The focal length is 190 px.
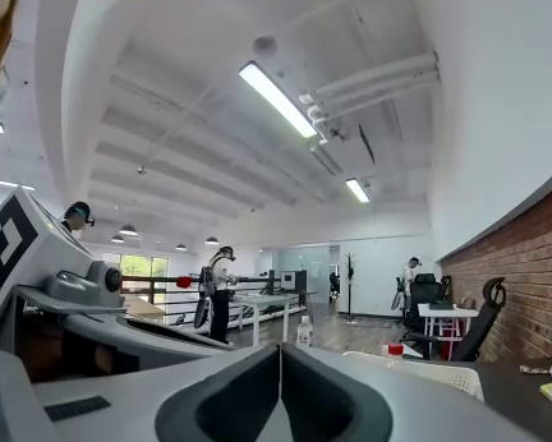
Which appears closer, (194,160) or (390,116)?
(390,116)

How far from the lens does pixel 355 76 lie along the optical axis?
1.468 m

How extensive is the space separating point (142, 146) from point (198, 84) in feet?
7.271

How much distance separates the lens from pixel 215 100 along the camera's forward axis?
253.3 centimetres

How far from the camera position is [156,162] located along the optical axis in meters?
4.114

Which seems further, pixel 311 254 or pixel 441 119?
pixel 311 254

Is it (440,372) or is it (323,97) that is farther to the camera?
(323,97)

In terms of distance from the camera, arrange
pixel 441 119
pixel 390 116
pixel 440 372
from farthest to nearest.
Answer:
1. pixel 390 116
2. pixel 441 119
3. pixel 440 372

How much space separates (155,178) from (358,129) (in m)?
4.832

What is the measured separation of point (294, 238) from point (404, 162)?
379.1 centimetres

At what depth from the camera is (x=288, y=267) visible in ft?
19.333

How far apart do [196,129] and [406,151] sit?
367.1cm

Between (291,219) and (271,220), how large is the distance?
74.7 cm

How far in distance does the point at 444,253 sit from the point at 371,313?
2675 mm

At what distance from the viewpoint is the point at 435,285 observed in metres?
2.520

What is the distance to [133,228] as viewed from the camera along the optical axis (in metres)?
5.198

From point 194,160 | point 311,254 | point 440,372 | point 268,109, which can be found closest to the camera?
point 440,372

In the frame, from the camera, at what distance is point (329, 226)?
18.598 ft

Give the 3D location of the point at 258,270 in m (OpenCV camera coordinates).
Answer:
(-0.536, 1.499, 5.760)

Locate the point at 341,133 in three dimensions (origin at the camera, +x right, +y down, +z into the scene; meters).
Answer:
(0.827, -1.137, 2.348)

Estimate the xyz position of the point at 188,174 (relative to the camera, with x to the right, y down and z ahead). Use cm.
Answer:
(-219.4, -121.3, 467.4)

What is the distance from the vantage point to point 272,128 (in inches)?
123.10

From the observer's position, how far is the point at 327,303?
508.8 cm
